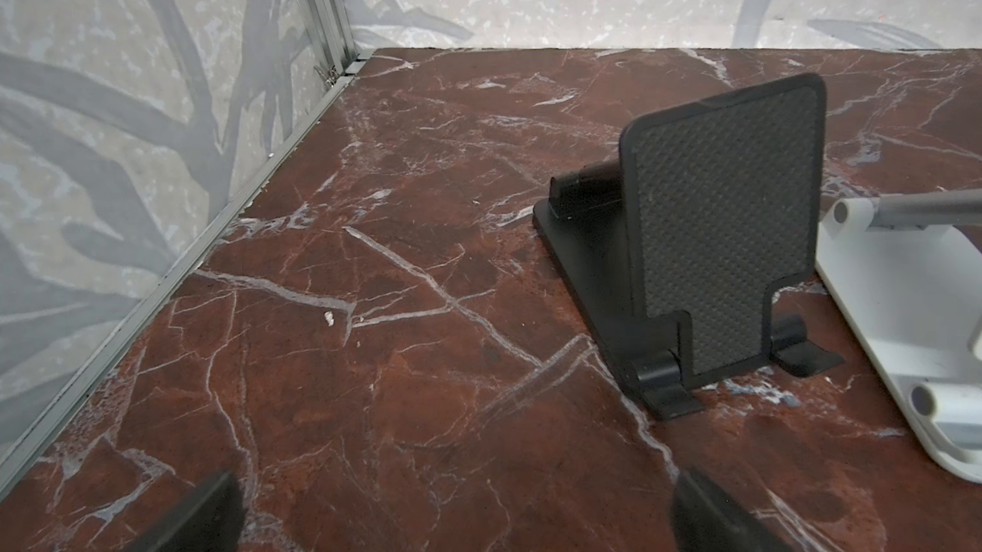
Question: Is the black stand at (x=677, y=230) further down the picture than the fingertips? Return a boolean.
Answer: False.

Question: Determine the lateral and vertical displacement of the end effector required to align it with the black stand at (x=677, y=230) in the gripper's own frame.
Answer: 72 mm to the right; 29 mm up.

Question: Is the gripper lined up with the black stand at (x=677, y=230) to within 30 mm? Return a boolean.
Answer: False

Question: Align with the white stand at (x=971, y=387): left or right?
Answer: Right.

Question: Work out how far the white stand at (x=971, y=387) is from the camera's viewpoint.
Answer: 142 mm.

